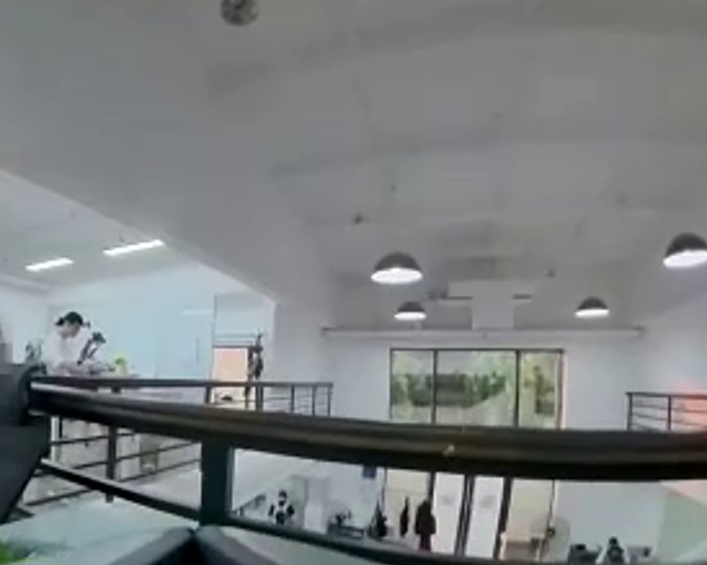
- pixel of the railing: (519,445)
- the spot at (243,202) observed depth: 13.9 feet
